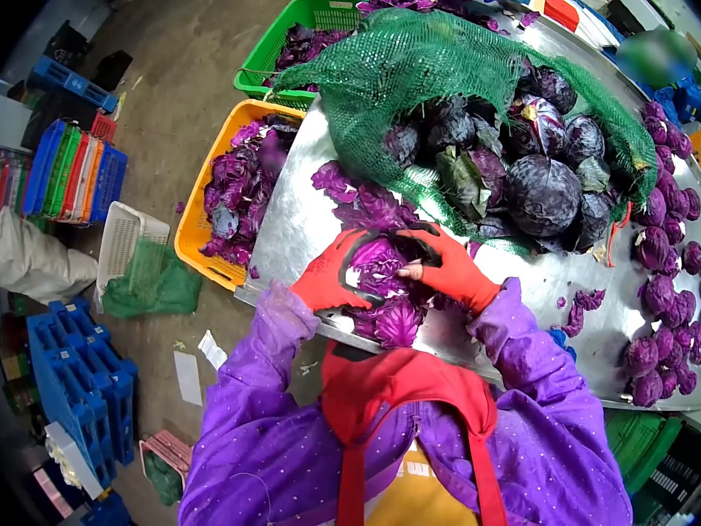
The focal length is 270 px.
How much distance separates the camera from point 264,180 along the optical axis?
0.77 meters

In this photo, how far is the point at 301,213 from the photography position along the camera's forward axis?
1.717ft

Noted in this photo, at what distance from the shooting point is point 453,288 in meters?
0.34

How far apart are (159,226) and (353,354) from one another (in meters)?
1.34

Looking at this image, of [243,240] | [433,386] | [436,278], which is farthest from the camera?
[243,240]

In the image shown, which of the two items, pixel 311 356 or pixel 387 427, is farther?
pixel 311 356

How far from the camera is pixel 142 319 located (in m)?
1.28

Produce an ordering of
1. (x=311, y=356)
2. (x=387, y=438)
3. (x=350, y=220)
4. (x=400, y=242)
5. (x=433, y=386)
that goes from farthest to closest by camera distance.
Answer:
(x=311, y=356)
(x=350, y=220)
(x=400, y=242)
(x=433, y=386)
(x=387, y=438)

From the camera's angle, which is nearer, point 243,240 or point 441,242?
point 441,242

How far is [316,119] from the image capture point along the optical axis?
1.670ft

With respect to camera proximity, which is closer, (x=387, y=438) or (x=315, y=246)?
(x=387, y=438)

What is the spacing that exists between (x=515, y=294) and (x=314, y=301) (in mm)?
277

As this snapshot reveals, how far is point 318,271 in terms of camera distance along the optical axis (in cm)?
38.6

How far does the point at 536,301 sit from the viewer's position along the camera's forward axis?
47.1cm

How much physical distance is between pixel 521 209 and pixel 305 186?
404mm

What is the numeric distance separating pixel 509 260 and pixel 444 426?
38.8 centimetres

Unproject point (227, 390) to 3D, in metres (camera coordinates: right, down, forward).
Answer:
(-0.157, 0.158, 0.286)

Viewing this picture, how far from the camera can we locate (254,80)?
28.53 inches

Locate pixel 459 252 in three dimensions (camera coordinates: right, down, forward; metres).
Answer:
(0.152, -0.015, 0.355)

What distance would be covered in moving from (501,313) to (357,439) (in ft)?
0.76

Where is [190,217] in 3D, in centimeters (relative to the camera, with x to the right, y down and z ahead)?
(-53.7, -15.2, 78.2)

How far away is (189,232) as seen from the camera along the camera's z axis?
80.5cm

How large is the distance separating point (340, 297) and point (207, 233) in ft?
2.41
